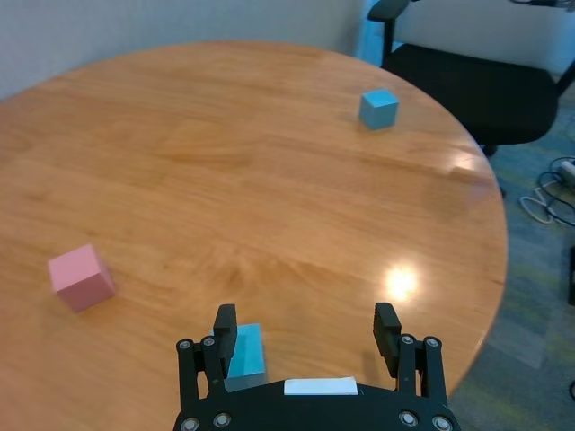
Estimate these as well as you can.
Determine whether the surface at (542, 400) is positioned farther from the camera than the surface at (408, 24). Reply YES or NO.
NO
Estimate how far from the lens the black office chair seen at (485, 81) is. No need to be exact. Use a full sentence.
The black office chair seen at (485, 81) lies at roughly 1.11 m from the camera.
Which object, the surface at (357, 217) or the surface at (543, 250), has more distance to the camera? Use a full sentence.
Of the two, the surface at (357, 217) and the surface at (543, 250), the farther is the surface at (543, 250).
Please report the distance between the lens and the surface at (510, 335). No need to be exact. Use a full sentence.
The camera's distance to the surface at (510, 335) comes out to 1.01 m.
Could you check which is nearer to the camera, the surface at (325, 357) or the surface at (199, 16)? Use a full sentence.
Between the surface at (325, 357) and the surface at (199, 16), the one closer to the camera is the surface at (325, 357).
What's the distance between the surface at (199, 16) and the surface at (357, 217)? No need to be exact. Use a full sentence.
The actual distance between the surface at (199, 16) and the surface at (357, 217) is close to 0.56 m.
